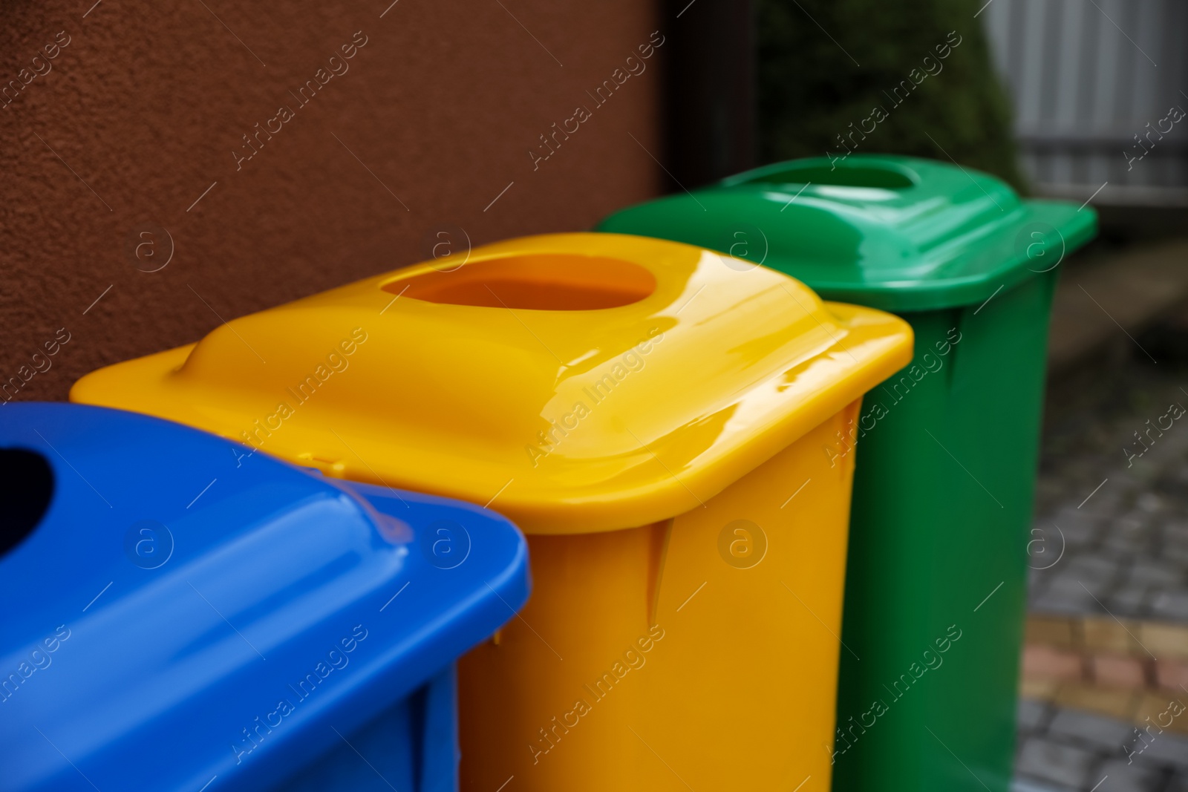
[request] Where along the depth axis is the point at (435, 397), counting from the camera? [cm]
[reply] 130.7 centimeters
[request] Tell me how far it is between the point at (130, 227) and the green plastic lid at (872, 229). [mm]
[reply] 800 millimeters
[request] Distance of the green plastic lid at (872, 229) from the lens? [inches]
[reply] 65.4 inches
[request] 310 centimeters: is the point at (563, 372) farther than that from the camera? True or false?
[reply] false
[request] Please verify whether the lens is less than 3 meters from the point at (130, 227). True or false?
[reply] true
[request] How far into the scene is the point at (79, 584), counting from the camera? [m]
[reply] 1.071 meters
